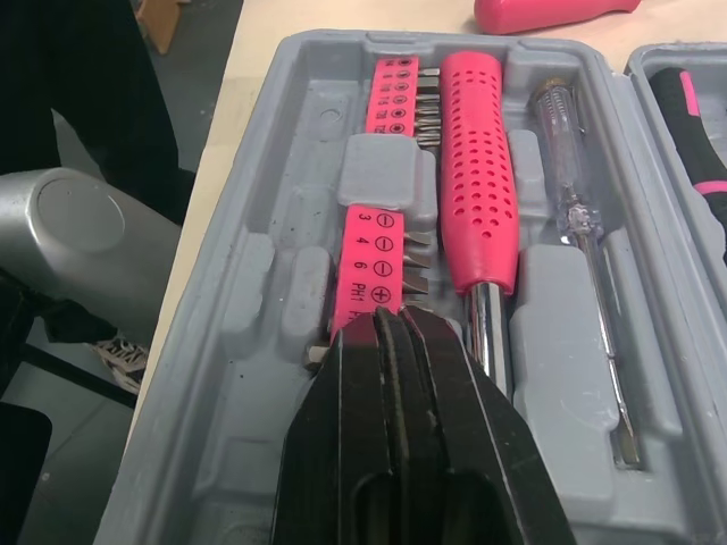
- the pink bit holder at <364, 267> camera distance (centimetres): 11.4
- shallower of the point at <412, 342> and the point at <410, 34>: point at <412, 342>
- depth at the point at <401, 66> (centimetres): 16.2
- camera proximity the point at <185, 404> vs the point at <399, 179>: point at <185, 404>
